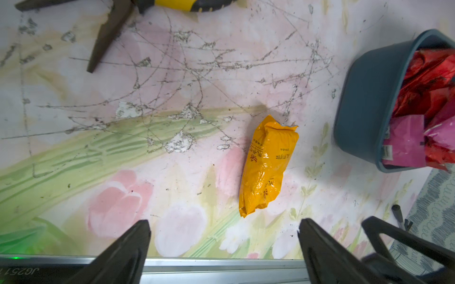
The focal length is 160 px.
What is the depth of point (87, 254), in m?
0.151
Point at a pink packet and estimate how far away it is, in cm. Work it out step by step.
Position in the image: (403, 146)
Edges: (404, 116), (404, 166)
Apparent span = 166 - 116 = 50 px
Physical span: about 5.4 cm
Depth = focal length * physical span / apparent span = 160 * 5.4 / 50 = 17.3 cm
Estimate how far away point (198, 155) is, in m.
0.172
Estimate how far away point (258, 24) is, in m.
0.164
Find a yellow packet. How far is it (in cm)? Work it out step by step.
Position in the image: (272, 146)
Edges: (249, 214), (280, 124)
Apparent span = sqrt((280 - 249)^2 + (214 - 124)^2) = 95 px
Physical span: about 10.3 cm
Depth = focal length * physical span / apparent span = 160 * 10.3 / 95 = 17.3 cm
